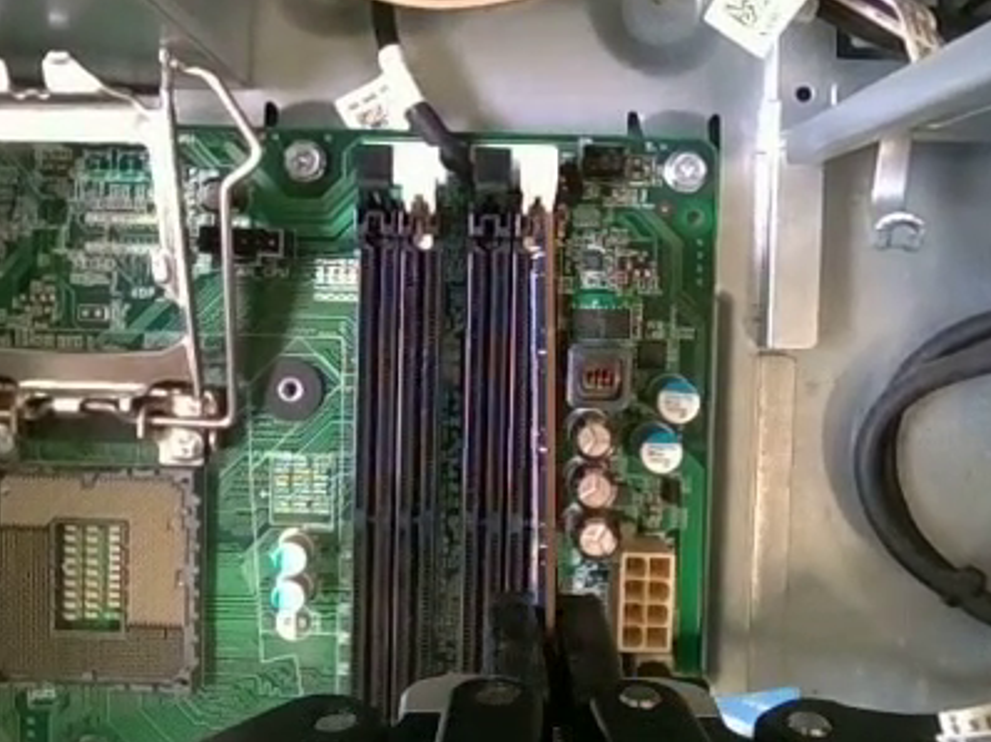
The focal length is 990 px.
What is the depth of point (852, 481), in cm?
20.2
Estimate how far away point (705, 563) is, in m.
0.19
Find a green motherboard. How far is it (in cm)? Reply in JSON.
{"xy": [58, 337], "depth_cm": 18.5}
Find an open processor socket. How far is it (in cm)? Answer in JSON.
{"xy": [93, 571], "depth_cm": 18.7}
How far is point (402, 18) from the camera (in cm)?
19.3
